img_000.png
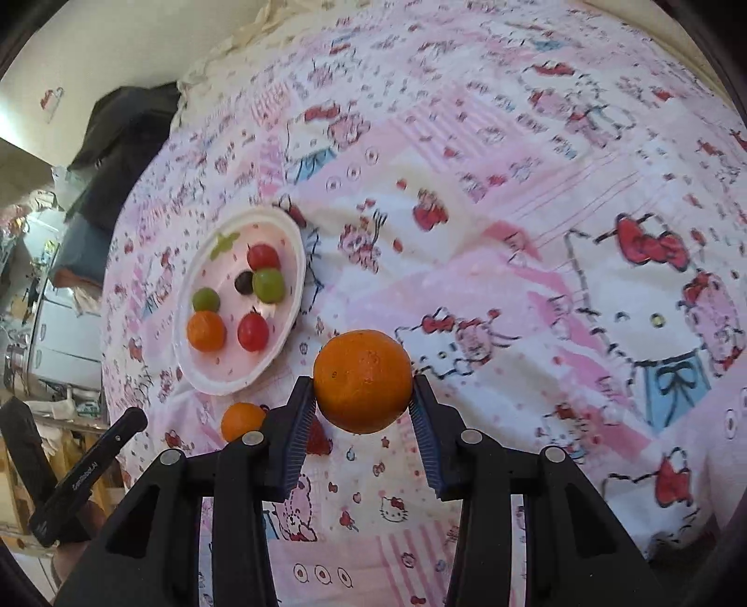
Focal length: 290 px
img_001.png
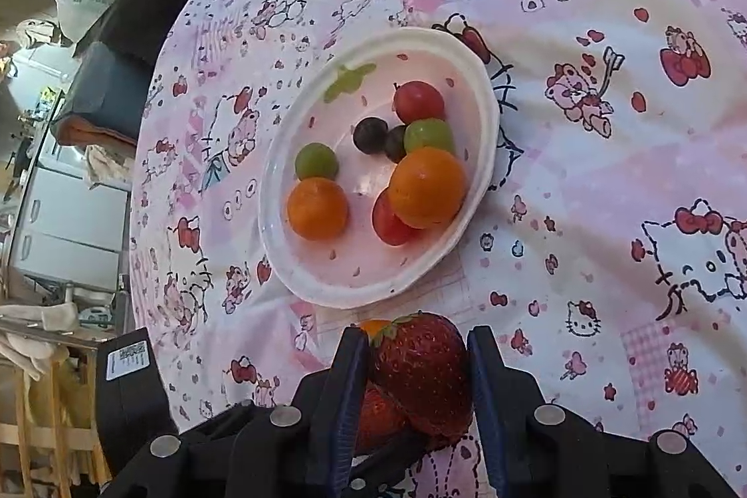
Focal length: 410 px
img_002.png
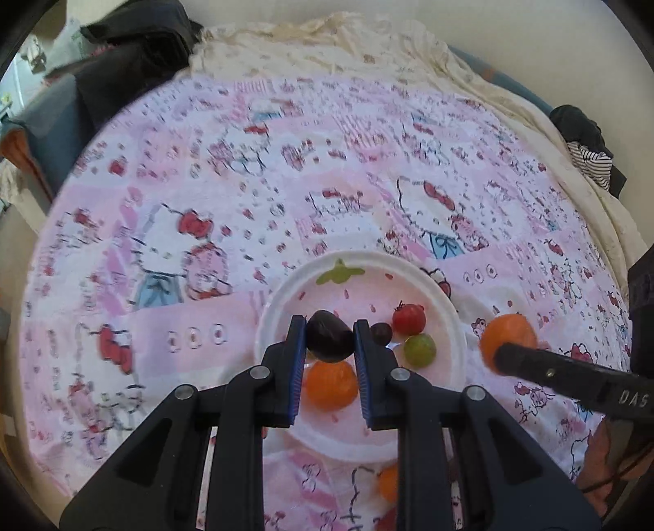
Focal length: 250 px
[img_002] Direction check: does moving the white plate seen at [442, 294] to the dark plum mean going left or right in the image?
left
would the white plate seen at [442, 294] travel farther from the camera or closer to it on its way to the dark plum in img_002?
closer
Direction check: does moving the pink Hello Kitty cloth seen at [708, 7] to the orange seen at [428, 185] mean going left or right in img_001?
left
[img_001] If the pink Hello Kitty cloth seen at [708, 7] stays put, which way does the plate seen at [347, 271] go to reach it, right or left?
right
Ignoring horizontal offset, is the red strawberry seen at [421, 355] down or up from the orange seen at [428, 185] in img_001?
down
